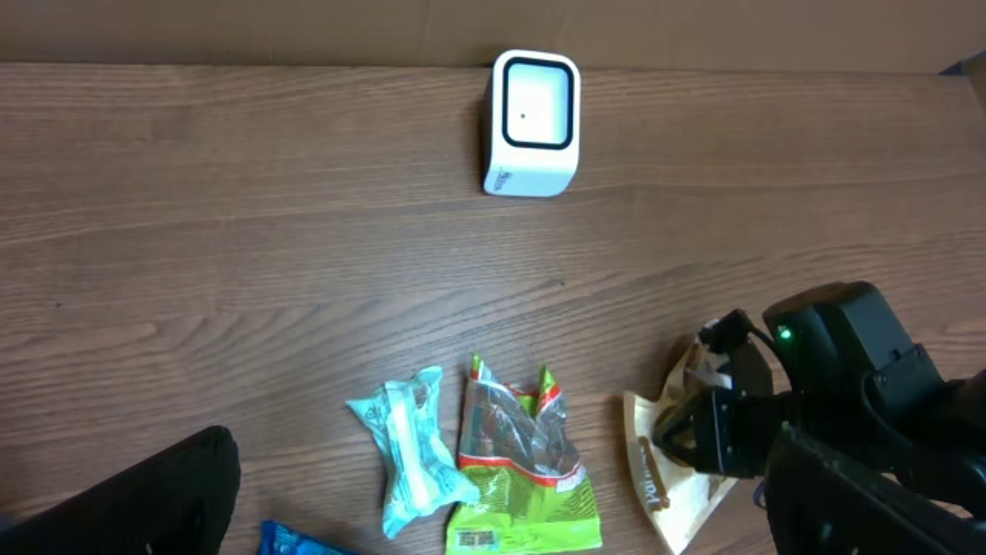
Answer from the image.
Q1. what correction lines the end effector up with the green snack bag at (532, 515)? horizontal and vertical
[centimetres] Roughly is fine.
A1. 3 right, 30 down

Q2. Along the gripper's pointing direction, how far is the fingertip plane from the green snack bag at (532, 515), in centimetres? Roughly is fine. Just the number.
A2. 22

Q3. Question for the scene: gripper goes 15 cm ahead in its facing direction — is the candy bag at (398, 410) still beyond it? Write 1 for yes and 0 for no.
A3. 1

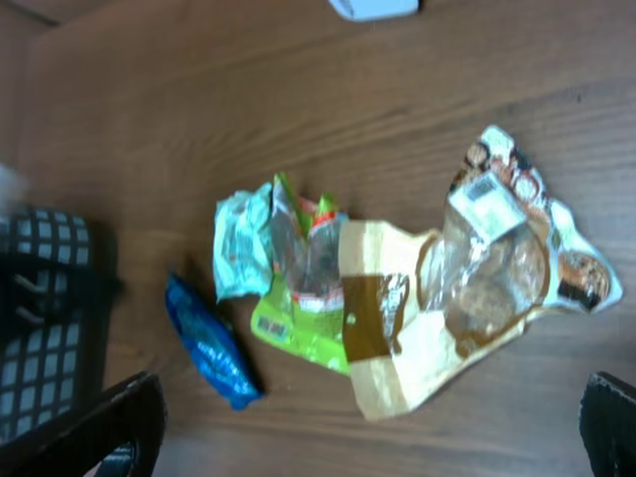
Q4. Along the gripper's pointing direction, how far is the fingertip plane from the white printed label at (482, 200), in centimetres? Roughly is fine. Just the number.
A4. 23

